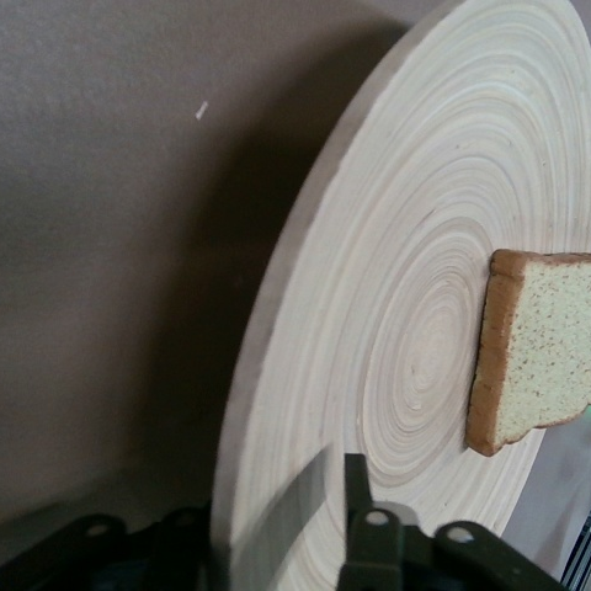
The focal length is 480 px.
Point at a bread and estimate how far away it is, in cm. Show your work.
Location: (557, 317)
Opposite edges: (540, 426), (567, 254)
Size in the image = sqrt((567 - 540)^2 + (426 - 254)^2) = 174 px
Physical size ≈ 10.3 cm
Depth = focal length * physical size / size in the image = 480 * 10.3 / 174 = 28.4 cm
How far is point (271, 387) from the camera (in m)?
0.100
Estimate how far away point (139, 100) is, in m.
0.107
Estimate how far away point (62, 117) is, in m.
0.096
